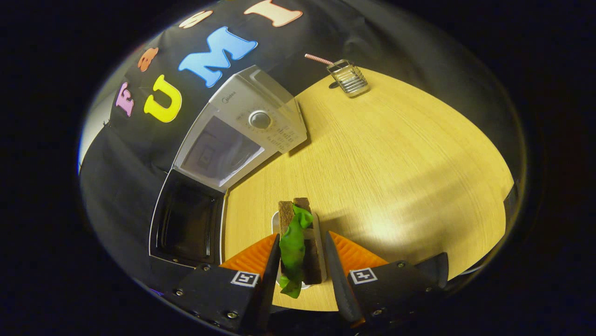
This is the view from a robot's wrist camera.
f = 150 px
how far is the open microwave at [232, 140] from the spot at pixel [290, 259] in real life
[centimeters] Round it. Around 39 cm.
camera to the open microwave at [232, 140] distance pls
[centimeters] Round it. Around 39 cm.
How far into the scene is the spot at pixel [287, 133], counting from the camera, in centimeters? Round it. Around 32 cm.
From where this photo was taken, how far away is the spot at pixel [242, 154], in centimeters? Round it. Around 44 cm.
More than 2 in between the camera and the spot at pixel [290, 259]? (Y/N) Y.
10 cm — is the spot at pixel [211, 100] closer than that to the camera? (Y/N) N.
